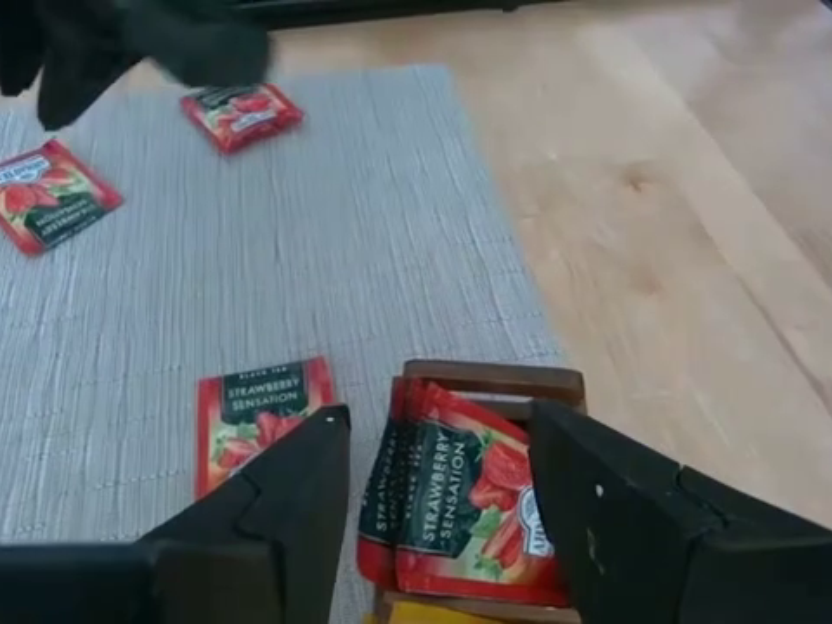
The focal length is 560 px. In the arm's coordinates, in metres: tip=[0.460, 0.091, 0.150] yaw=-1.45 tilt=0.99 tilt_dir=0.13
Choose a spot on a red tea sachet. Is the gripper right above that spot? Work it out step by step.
Red tea sachet: at (44, 196)
Spot straight below the gripper: (412, 581)
Offset right in the image ≈ -0.222 m
Offset up in the image ≈ 0.215 m
Image right, in the arm's axes = (cos(yaw), sin(yaw)) = (cos(-1.45), sin(-1.45)) = (0.121, -0.993)
Image up, in the arm's axes = (-sin(yaw), cos(yaw)) = (0.993, 0.121)
Move = offset right × image right + offset up × image up = -0.222 × (0.121, -0.993) + 0.215 × (0.993, 0.121) = (0.187, 0.246) m
Goal = tip + move = (0.460, 0.091) + (0.187, 0.246) = (0.647, 0.337) m
Length of the move = √(0.187² + 0.246²) = 0.309 m
Lined up (within 0.02 m)? 0.309 ≥ 0.02, so no
